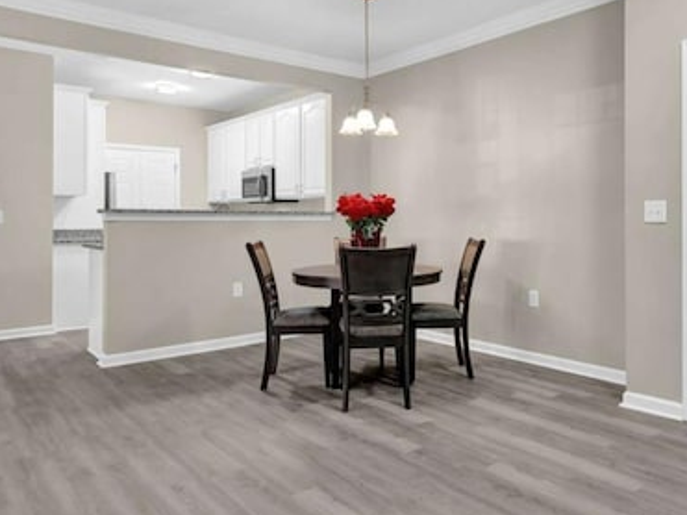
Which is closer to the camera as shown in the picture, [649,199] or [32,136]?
[649,199]

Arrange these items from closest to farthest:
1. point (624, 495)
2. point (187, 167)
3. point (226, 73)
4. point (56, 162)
1. point (624, 495)
2. point (226, 73)
3. point (56, 162)
4. point (187, 167)

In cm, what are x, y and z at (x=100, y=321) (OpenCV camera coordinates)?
(-176, 46, 468)

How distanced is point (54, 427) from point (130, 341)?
4.61ft

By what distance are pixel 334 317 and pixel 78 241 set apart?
3429mm

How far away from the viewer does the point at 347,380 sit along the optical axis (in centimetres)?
330

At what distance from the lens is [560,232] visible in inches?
159

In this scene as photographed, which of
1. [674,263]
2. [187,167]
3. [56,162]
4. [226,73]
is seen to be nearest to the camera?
[674,263]

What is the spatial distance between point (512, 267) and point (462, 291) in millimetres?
585

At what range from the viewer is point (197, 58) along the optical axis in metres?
4.92

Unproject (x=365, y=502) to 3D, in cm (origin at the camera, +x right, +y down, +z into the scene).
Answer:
(10, 91, 227)

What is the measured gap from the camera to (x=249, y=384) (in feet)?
13.0

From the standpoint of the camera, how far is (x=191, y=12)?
4.44 m

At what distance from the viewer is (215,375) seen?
4219mm

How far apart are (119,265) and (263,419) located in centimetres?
199

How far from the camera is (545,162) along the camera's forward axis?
412 cm

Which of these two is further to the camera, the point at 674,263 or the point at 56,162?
the point at 56,162

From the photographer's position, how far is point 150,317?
4.75 metres

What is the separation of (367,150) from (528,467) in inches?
156

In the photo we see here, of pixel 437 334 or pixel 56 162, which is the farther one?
pixel 56 162

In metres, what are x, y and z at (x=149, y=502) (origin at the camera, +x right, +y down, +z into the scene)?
(-0.70, 0.91, 2.37)

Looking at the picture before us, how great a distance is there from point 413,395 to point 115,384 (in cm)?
193

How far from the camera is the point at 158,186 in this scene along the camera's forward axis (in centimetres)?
816
